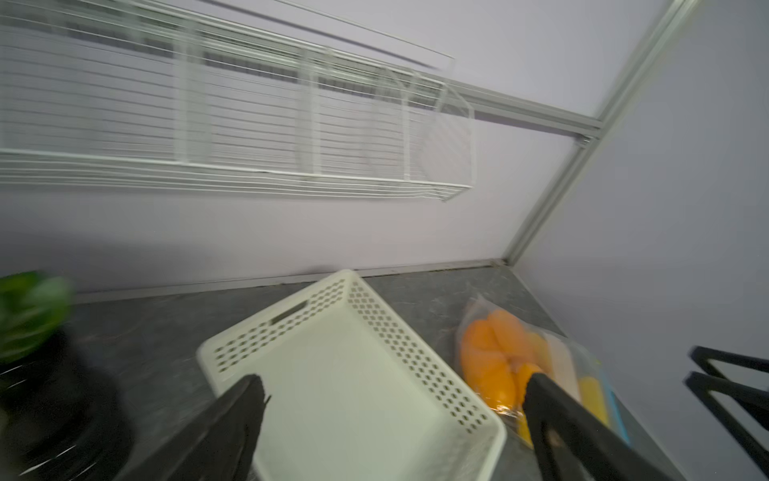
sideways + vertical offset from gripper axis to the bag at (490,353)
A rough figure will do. 0.18 meters to the right, then 0.29 meters down
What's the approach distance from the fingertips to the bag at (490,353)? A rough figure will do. 0.27 meters
